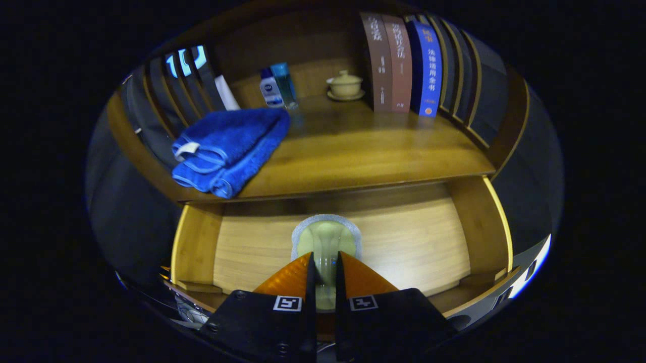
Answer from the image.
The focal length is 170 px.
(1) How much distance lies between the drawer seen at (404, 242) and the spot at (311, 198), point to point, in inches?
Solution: I get 7.6 inches.
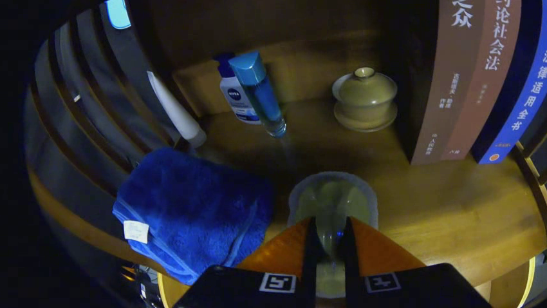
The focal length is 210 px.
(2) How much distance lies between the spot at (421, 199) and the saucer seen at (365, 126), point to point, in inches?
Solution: I get 4.7 inches.
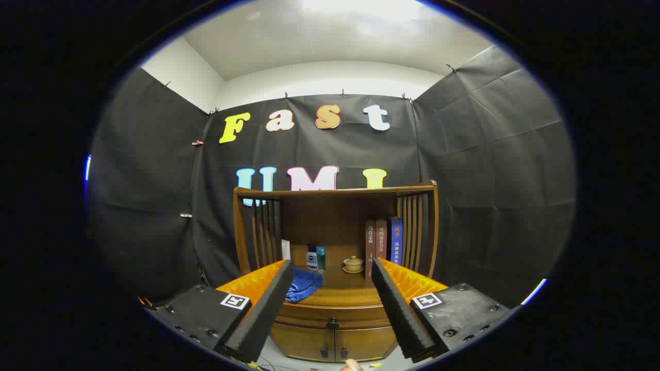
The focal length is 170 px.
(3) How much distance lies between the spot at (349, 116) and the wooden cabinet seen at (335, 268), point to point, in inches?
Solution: I get 49.1 inches.
